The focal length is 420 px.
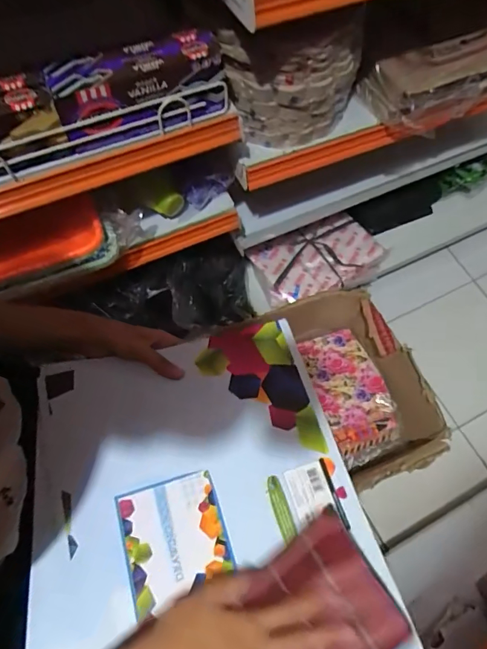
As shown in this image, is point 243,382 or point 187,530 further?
point 243,382

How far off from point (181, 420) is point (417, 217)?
908 millimetres

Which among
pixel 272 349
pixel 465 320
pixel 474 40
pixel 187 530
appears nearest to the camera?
pixel 187 530

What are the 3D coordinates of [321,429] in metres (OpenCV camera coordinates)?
(0.089, 0.120, 0.485)

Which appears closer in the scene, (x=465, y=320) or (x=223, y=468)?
(x=223, y=468)

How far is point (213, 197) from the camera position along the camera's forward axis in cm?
77.0

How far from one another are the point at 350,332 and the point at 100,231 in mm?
633

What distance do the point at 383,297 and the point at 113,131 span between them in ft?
3.37

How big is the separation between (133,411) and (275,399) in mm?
161

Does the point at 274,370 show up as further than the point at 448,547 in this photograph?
No

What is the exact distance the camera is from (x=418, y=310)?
1.19 m

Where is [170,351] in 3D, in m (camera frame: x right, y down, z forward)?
(-0.087, 0.033, 0.506)

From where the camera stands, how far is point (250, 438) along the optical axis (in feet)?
1.54

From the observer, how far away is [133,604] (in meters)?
0.39

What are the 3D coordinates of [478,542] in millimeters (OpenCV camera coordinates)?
(452, 419, 817)

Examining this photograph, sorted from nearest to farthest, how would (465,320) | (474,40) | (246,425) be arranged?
(246,425), (474,40), (465,320)

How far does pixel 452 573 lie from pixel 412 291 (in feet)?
2.56

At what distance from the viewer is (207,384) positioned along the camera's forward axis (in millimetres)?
491

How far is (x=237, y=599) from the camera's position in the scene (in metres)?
0.38

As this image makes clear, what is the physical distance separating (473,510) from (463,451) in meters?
0.16

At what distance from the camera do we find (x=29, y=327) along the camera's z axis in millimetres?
483

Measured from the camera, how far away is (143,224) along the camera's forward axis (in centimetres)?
73.5

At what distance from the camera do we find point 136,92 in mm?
510
